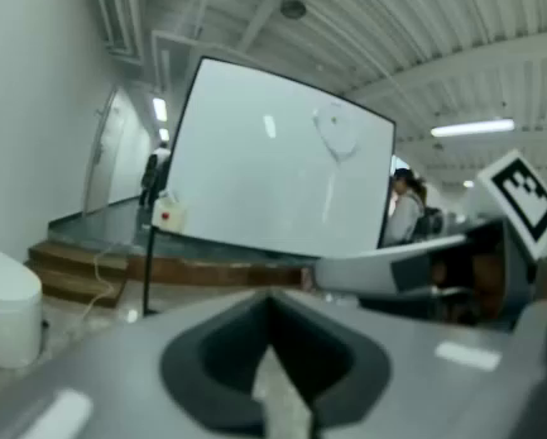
Q: the depth at the whiteboard at x=277, y=171?
A: about 87.6 cm
Q: Is the point at x=99, y=185 nearer the camera than the point at x=206, y=224, or is it the reverse?
A: the point at x=206, y=224
Q: the depth at the point at x=177, y=137?
A: about 75.7 cm
Q: distance from camera to the point at x=128, y=276?
A: about 161.3 cm
Q: I'd like the distance from the camera to the point at x=252, y=206.
A: about 87.2 cm
Q: Depth estimate for the point at x=254, y=72, please.
A: about 78.6 cm
Q: please estimate depth for the point at x=364, y=268
A: about 10.8 cm
